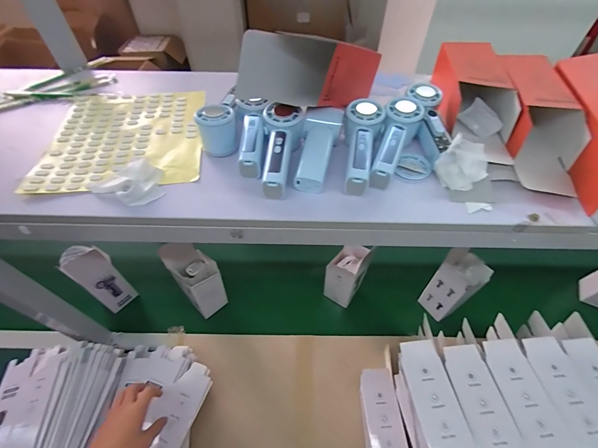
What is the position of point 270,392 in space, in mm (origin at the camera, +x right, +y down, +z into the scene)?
(-63, 372, 655)

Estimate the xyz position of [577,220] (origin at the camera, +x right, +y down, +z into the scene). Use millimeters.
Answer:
(365, -4, 389)

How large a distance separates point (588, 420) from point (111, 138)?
882mm

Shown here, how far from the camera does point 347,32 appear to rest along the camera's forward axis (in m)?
2.484

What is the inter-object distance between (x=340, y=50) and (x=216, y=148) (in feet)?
0.723

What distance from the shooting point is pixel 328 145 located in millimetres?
436

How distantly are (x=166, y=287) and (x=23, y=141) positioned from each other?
0.458 metres

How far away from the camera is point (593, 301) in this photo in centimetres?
78.7

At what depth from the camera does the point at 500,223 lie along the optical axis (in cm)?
39.0

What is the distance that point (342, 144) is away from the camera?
1.600 feet

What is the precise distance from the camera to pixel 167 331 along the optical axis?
0.754m

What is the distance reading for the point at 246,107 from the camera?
0.453 meters

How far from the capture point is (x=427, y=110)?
45.9 centimetres

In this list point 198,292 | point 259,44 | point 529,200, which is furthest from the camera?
point 198,292

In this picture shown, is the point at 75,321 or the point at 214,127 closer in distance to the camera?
the point at 214,127

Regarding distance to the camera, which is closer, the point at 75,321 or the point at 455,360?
the point at 455,360

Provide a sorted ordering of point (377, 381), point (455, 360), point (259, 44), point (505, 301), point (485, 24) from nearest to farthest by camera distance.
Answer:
1. point (259, 44)
2. point (455, 360)
3. point (377, 381)
4. point (505, 301)
5. point (485, 24)

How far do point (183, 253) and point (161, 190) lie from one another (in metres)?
0.300

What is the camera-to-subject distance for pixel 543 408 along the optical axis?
0.474 meters

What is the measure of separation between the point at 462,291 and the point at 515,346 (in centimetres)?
15.7

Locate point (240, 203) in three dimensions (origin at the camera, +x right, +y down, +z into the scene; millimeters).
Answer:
(-87, -31, 443)

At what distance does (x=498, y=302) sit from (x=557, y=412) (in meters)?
0.488

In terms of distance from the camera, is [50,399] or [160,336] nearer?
[50,399]
